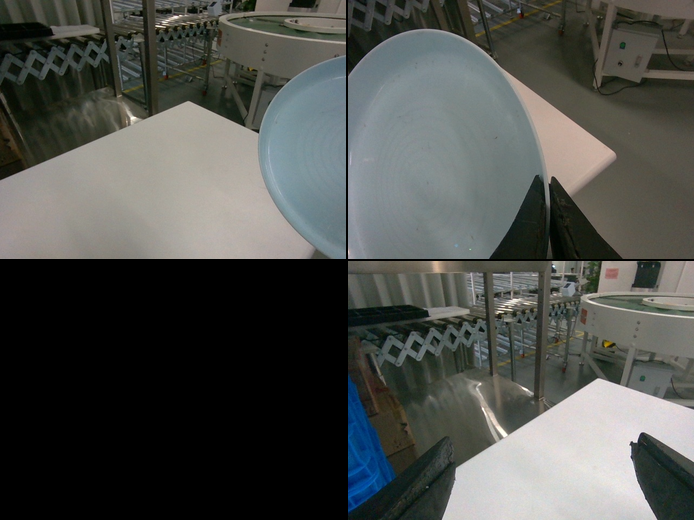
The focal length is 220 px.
Operator: How far left/right must the TCP travel to sit in line with the royal-blue crate at (361, 461), in inches?
Robot: It comes to 9.5 inches to the left.
Operator: how far is the royal-blue crate at (361, 461) in front of gripper along the direction its pointing
(in inches)
Robot: Close to 5.7 inches.
Operator: From the gripper's perspective, how far above or below its aim is the royal-blue crate at (361, 461), in inches?
Robot: Roughly 6.6 inches down.
